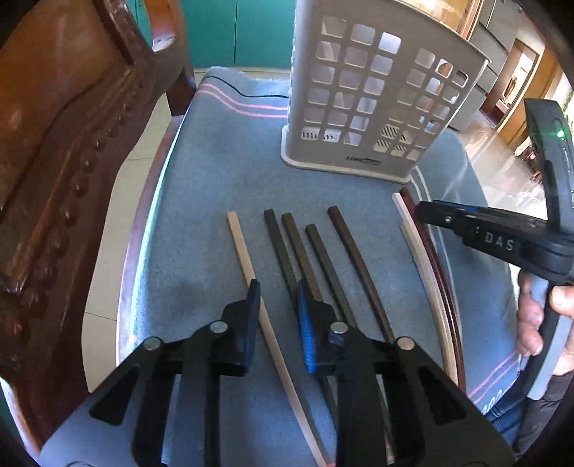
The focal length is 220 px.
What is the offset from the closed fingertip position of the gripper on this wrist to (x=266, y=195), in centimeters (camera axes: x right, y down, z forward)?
(-0.9, -6.2, 3.6)

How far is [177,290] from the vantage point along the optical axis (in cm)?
12.1

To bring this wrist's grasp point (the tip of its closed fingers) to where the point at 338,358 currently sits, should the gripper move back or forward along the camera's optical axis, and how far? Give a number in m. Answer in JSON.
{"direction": "back", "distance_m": 0.061}

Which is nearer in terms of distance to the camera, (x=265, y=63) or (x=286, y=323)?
(x=286, y=323)

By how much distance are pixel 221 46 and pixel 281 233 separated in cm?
144.8

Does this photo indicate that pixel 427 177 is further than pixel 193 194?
Yes

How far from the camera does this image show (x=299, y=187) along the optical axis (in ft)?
0.57

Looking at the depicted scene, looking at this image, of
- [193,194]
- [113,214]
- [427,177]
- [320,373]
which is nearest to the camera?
[320,373]

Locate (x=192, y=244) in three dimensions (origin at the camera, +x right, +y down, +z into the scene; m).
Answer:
(-0.056, 0.009, 0.137)

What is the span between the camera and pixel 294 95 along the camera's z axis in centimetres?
14.0

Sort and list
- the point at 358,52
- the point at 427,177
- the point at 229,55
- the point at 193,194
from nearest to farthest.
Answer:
the point at 358,52 → the point at 193,194 → the point at 427,177 → the point at 229,55

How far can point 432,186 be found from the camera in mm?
196

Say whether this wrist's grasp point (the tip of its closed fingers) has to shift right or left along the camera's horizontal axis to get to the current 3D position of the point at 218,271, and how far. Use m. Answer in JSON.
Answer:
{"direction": "left", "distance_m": 0.037}

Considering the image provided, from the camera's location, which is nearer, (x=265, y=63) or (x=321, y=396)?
(x=321, y=396)

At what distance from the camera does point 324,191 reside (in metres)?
0.18

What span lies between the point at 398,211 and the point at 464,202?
105mm

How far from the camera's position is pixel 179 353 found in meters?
0.07

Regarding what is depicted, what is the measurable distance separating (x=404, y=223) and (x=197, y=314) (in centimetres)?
17.2

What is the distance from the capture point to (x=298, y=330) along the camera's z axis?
0.12 m

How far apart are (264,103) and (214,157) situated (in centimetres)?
11.5

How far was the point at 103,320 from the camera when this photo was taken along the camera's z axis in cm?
56.1

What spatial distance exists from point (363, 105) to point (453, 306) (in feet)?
0.60

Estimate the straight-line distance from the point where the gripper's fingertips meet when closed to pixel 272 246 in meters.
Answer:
0.03

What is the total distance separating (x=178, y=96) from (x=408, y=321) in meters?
0.35

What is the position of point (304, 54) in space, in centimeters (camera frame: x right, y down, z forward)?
(1.7, -11.4, 10.7)

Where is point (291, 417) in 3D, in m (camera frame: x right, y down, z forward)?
(0.007, 0.108, 0.094)

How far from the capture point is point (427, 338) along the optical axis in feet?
0.40
